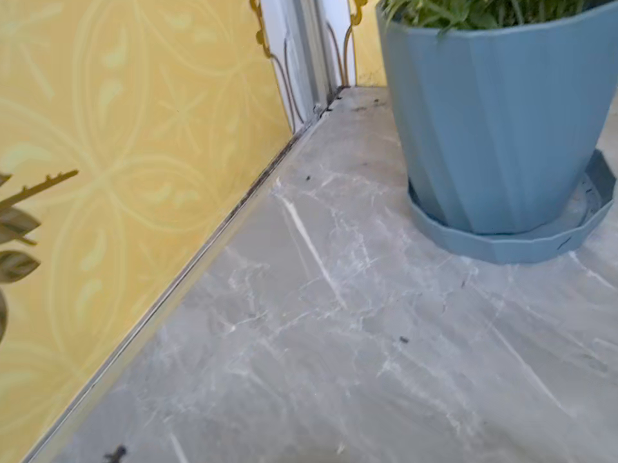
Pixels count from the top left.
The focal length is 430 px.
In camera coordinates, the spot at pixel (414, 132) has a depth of 24.8 cm.
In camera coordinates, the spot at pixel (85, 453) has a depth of 22.4 cm.
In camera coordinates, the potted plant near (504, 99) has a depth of 20.0 cm.
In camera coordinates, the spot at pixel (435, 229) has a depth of 27.2 cm.
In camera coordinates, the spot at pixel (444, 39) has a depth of 19.7 cm.
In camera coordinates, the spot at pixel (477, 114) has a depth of 21.0 cm.
